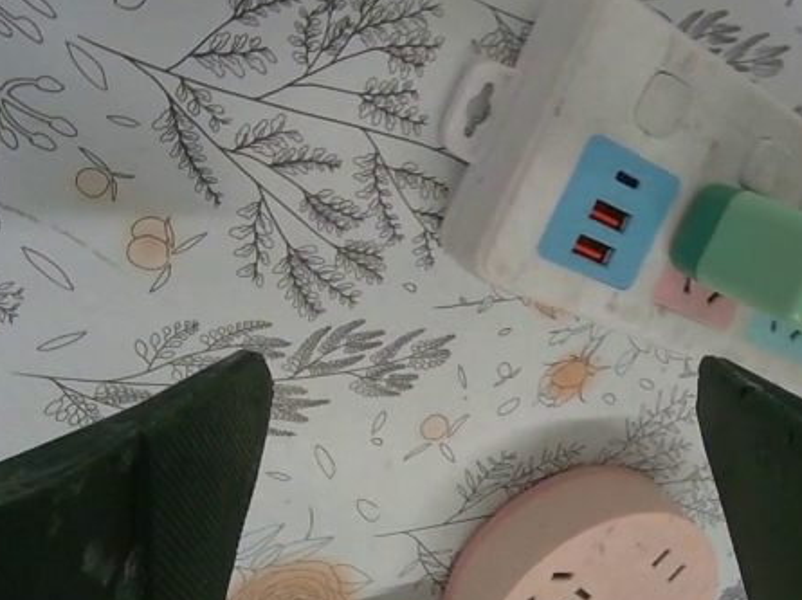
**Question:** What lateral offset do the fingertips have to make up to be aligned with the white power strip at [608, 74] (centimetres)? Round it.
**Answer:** right 3 cm

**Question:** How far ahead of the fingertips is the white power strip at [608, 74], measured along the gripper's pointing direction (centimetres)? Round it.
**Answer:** 7 cm

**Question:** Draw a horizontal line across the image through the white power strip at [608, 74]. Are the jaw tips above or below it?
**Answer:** below

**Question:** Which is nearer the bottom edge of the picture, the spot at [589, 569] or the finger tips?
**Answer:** the spot at [589, 569]

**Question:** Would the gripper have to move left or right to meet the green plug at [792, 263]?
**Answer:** right

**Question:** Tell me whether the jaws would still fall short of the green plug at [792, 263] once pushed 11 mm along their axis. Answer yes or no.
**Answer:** yes

